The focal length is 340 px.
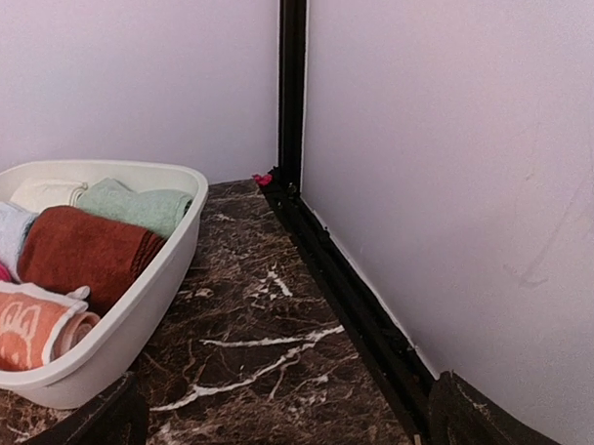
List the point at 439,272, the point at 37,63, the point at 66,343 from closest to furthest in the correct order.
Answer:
the point at 66,343, the point at 439,272, the point at 37,63

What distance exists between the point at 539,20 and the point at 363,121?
0.220m

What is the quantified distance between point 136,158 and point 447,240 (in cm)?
42.5

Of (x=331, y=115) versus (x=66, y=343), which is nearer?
(x=66, y=343)

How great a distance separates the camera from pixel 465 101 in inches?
8.08

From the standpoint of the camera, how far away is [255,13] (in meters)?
0.405

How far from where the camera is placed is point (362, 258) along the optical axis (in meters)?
0.388

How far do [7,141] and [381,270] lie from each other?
54.0 centimetres

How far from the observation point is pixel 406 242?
0.306 m

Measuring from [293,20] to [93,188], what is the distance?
0.339 metres

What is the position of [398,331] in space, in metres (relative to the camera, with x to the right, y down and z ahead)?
(0.102, 0.109, 0.314)

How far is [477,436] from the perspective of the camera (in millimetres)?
66

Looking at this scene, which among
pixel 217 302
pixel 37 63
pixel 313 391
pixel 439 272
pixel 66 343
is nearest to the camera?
pixel 66 343

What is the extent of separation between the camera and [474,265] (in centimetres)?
22.5

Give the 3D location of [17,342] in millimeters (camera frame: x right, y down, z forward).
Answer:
(-176, 75, 150)

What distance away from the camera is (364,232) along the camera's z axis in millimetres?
379

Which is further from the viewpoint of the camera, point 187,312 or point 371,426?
point 187,312

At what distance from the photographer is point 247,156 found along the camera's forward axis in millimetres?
521

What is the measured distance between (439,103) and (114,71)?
40.0cm

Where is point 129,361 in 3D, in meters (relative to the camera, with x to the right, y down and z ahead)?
(-0.122, 0.102, 0.209)

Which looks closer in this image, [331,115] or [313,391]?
[313,391]

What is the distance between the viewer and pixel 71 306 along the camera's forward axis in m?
0.178

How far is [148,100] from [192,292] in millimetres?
287
